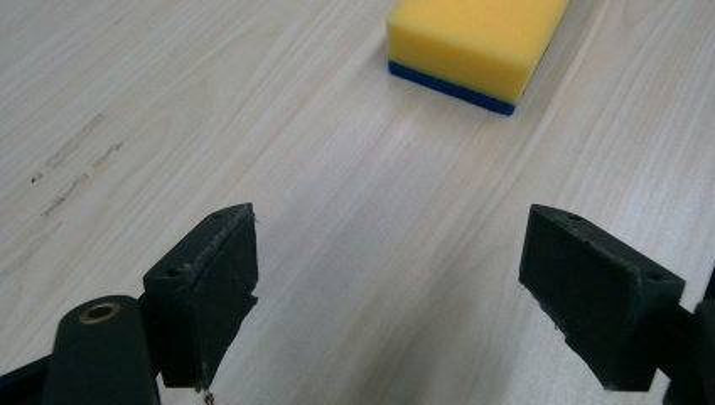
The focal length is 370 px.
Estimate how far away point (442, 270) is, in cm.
15.3
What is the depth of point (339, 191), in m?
0.173
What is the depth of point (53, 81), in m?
0.227
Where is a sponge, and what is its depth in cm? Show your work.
Pixel: (467, 46)
Opposite edges: (388, 57), (540, 57)
Size in pixels = 540 - 388 = 152 px
Actual size ≈ 7.0 cm
Depth = focal length · actual size / size in pixels = 370 · 7.0 / 152 = 17.0 cm
